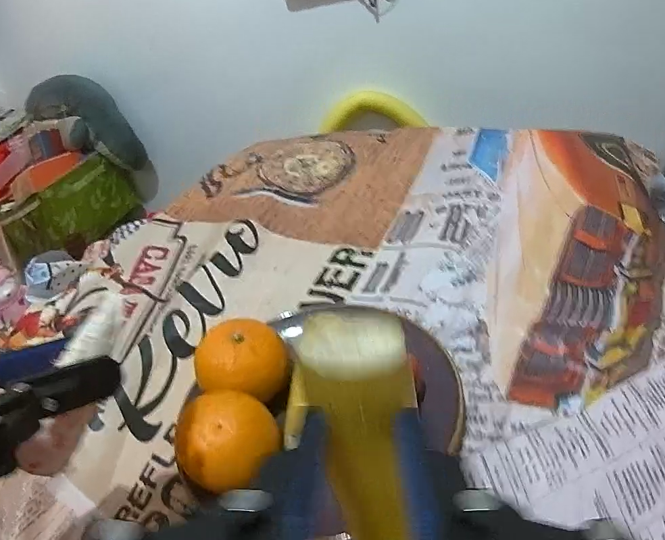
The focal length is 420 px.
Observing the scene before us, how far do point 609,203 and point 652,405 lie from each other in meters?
0.251

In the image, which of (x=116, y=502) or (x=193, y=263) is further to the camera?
(x=193, y=263)

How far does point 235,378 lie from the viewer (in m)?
0.254

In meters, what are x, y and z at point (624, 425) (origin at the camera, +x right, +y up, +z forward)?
(0.182, -0.092, 0.201)

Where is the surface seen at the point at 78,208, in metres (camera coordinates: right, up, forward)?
(-0.917, 0.247, 1.309)

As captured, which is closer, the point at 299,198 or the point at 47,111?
the point at 299,198

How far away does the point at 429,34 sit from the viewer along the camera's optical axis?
3.519ft

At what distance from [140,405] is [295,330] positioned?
0.147 meters

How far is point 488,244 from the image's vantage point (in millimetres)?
368

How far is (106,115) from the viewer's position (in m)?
1.317

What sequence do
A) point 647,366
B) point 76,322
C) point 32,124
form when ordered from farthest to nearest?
point 32,124, point 76,322, point 647,366

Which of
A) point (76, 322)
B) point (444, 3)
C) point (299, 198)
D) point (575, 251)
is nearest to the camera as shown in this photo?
point (575, 251)

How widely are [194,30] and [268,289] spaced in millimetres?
1220

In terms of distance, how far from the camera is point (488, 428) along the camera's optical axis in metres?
0.232

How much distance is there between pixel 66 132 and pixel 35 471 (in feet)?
5.103

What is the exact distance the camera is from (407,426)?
0.321 ft

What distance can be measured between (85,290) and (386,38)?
1080 millimetres

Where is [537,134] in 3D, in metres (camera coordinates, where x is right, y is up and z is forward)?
(0.267, 0.187, 0.489)

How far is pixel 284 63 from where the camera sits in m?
1.222

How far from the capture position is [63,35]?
124.5 cm

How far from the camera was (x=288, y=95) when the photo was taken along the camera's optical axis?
1285 millimetres

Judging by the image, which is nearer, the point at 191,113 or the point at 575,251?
the point at 575,251

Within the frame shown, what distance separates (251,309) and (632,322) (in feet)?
1.088
